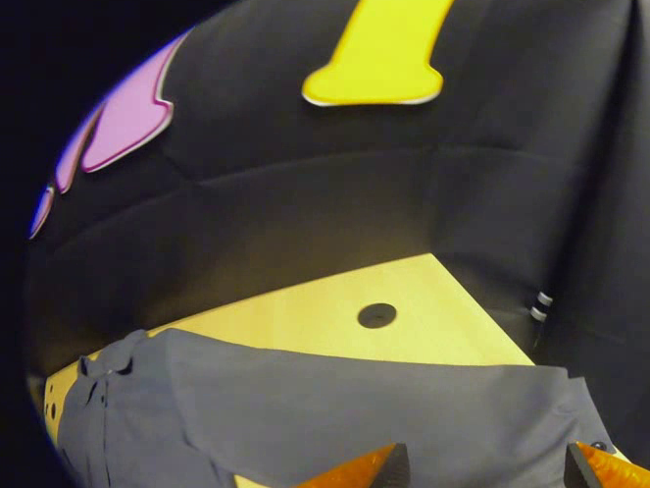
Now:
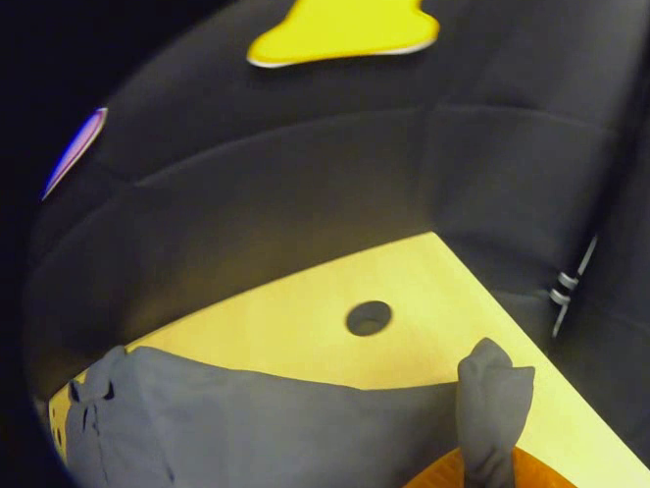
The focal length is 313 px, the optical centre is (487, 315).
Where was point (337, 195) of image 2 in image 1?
[356, 217]
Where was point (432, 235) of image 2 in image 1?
[431, 256]
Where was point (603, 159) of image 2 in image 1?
[573, 193]
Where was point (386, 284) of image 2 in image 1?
[393, 293]
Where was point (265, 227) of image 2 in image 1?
[294, 237]
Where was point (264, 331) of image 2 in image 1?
[286, 323]
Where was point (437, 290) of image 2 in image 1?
[433, 297]
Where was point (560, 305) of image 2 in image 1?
[539, 321]
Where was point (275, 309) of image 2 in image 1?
[296, 307]
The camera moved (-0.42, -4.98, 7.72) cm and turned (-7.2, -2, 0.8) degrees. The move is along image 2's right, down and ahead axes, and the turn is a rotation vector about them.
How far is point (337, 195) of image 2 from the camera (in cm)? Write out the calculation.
In image 1: (356, 217)
Lens distortion: too large to triangulate
Depth by eye: about 30.3 cm
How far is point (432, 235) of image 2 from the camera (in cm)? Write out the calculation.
In image 1: (431, 256)
Lens distortion: too large to triangulate
Depth by eye: about 43.9 cm
